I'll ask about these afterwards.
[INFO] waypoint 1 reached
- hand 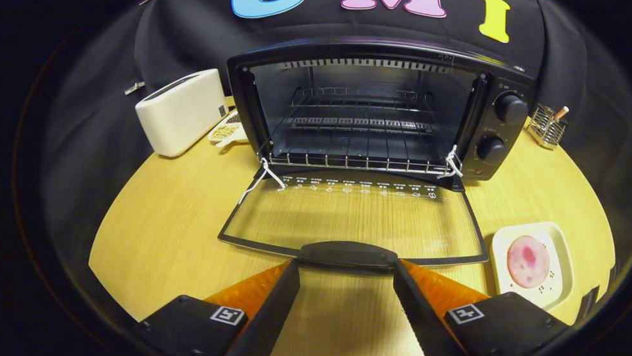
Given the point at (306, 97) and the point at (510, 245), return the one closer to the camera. point at (510, 245)
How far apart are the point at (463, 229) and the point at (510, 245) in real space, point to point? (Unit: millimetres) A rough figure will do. 75
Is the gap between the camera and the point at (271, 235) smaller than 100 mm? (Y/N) N
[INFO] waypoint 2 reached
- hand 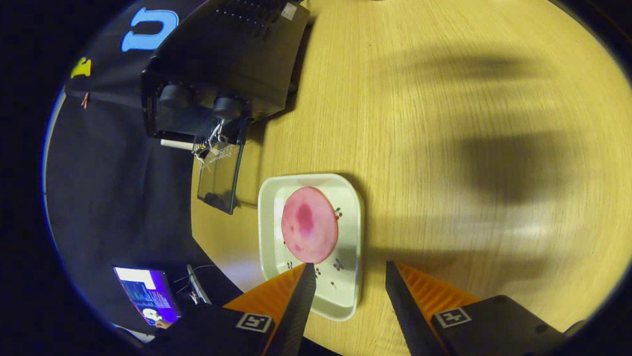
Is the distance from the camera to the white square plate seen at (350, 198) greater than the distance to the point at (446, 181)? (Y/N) Y
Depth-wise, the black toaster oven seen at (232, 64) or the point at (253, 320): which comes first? point at (253, 320)
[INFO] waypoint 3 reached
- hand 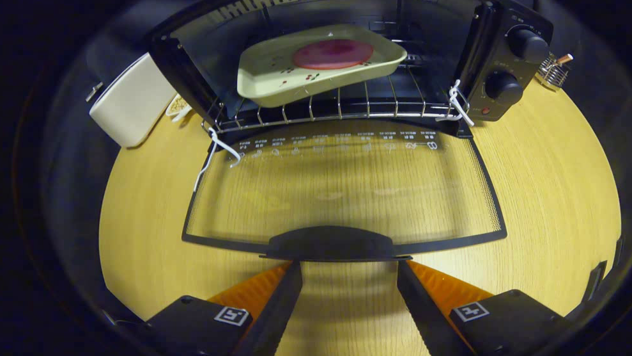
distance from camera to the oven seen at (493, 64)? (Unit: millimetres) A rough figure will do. 101
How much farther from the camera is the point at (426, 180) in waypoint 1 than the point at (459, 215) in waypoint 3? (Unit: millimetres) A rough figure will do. 66
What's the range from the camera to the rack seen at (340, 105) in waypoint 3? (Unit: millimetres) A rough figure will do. 171
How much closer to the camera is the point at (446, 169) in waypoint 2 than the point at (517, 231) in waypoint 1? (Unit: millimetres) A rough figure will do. 48
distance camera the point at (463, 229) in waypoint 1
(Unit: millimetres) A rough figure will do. 205
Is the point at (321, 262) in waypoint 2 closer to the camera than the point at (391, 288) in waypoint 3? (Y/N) N
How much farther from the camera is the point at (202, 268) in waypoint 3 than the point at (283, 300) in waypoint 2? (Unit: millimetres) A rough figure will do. 95
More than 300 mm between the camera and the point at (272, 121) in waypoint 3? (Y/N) N
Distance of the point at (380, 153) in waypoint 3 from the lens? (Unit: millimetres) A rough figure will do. 207
